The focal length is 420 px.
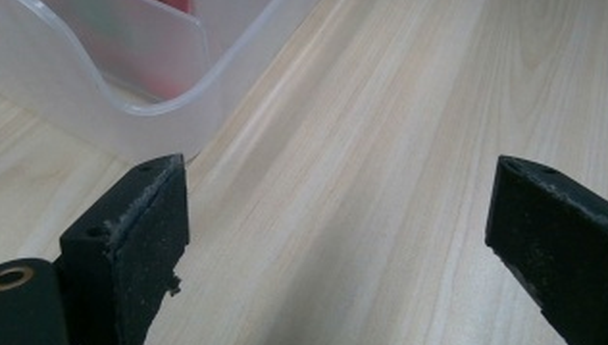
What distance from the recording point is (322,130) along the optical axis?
0.198 m

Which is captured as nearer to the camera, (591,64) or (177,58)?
(177,58)

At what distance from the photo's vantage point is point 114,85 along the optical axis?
0.191m

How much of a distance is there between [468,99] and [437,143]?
0.122 ft

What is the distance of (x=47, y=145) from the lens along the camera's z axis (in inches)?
6.92

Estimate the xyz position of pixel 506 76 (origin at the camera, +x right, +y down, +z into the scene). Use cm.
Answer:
(11.4, -5.4, 23.2)

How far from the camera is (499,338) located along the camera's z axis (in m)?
0.160

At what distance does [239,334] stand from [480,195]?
0.120 meters

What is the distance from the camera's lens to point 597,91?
9.24 inches

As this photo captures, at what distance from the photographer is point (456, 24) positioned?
0.250 metres

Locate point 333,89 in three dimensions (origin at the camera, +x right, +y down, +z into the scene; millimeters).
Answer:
(15, -42, 212)

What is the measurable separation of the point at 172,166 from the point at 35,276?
3.2 cm

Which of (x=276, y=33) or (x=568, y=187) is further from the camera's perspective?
(x=276, y=33)

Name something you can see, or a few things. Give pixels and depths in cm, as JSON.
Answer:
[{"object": "bin", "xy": [89, 85], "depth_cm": 12.0}]

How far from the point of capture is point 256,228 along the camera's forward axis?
0.558 ft

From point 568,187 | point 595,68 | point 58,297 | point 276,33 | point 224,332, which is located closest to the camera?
point 58,297

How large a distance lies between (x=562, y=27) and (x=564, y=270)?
0.800 feet

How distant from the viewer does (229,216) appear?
0.171m
